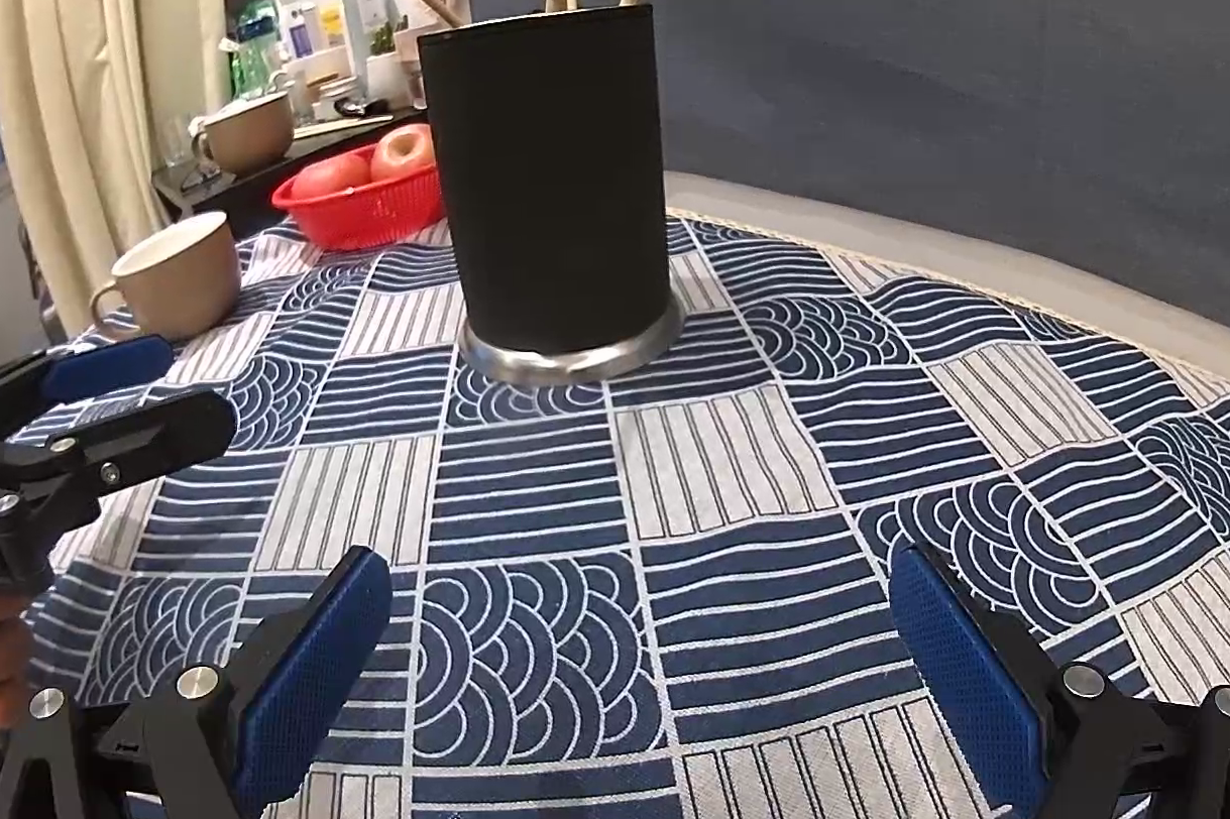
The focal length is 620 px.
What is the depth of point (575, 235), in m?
0.26
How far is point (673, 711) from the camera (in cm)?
15.1
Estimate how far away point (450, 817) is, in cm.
12.6
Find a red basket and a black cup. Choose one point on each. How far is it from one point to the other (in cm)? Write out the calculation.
Red basket: pixel (389, 209), depth ≈ 43.3 cm
Black cup: pixel (546, 123), depth ≈ 22.7 cm
Offset across the image ≈ 15.2 cm
Depth offset = 43.3 - 22.7 = 20.6 cm
Distance = √(offset across the image² + depth offset²) = √(15.2² + 20.6²) = 25.6 cm
